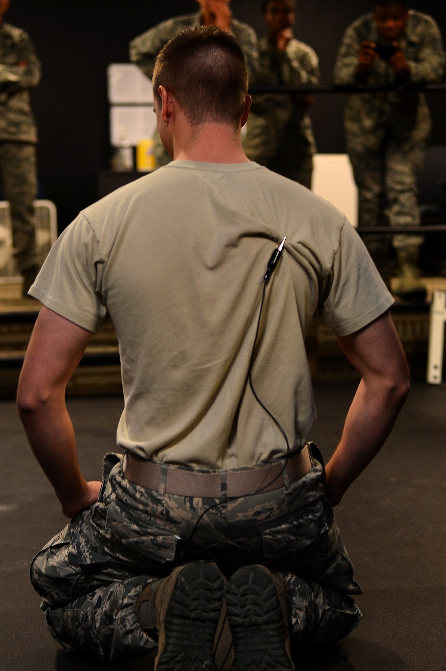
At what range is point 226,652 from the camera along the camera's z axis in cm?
131

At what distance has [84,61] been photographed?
20.1 feet

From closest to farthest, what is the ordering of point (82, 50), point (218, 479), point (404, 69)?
point (218, 479) → point (404, 69) → point (82, 50)

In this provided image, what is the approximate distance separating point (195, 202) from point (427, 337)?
105 inches

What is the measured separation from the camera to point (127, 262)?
1118mm

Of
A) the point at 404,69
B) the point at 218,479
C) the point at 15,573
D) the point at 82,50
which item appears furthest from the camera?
the point at 82,50

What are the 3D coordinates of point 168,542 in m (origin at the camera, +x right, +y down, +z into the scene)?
(-0.07, 0.28, 1.14)

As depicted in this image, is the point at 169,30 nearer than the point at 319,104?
Yes

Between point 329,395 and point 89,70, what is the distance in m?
3.86

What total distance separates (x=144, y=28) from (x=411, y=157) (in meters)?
3.14

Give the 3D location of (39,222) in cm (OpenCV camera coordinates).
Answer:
(-111, -68, 514)

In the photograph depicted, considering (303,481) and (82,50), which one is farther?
(82,50)

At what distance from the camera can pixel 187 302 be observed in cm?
112

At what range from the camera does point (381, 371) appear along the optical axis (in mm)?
1189

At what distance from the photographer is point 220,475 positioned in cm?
113

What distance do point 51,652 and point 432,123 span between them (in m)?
5.84

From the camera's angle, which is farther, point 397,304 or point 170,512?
point 397,304

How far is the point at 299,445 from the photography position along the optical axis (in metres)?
1.18

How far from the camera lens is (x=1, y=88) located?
384 cm

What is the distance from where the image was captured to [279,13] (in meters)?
3.82

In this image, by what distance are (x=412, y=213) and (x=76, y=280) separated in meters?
2.83

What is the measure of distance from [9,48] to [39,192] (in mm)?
1726

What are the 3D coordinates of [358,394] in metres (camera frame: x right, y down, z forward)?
(0.20, 0.09, 1.23)
